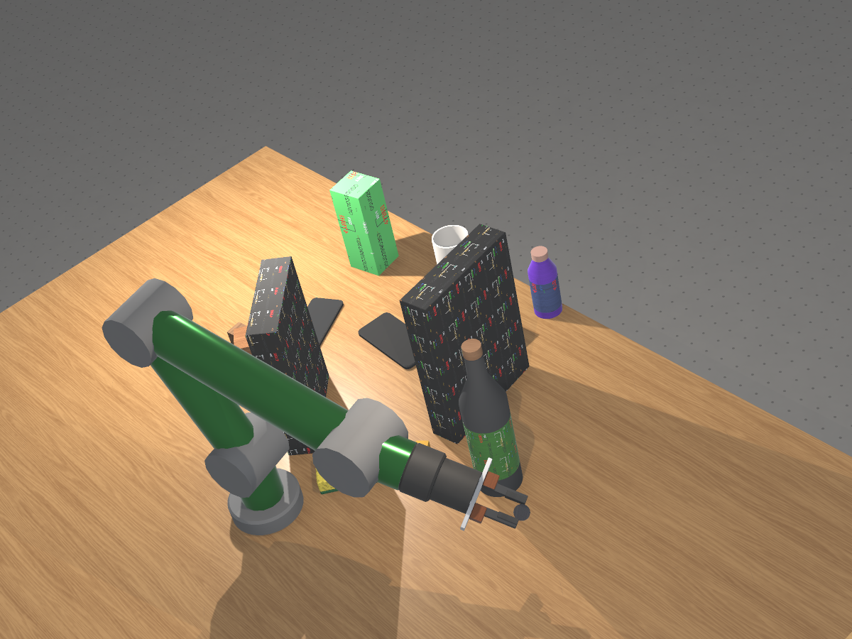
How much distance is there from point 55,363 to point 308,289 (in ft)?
1.69

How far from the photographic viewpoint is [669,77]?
4.10 m

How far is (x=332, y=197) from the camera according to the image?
8.371 ft

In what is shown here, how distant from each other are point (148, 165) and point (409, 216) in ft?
3.23

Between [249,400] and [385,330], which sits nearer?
[249,400]

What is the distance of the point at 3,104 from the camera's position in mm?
4751

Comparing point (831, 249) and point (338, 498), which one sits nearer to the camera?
point (338, 498)

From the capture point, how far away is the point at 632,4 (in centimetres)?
447.6

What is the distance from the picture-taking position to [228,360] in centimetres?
191.4

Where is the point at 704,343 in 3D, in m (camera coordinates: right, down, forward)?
(0.672, 0.059, 3.202)

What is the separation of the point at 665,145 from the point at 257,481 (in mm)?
2131

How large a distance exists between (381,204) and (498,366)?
472 millimetres

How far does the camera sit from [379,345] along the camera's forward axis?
2.46m

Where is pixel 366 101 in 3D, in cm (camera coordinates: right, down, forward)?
(-19.5, -71.0, 432.0)

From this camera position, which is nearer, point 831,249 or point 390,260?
point 390,260

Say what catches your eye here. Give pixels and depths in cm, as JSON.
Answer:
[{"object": "box", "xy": [364, 222], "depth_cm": 254.2}, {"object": "bottle", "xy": [544, 285], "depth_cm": 239.1}]

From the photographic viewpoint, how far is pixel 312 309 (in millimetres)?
2575

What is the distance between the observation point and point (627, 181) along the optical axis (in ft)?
12.28
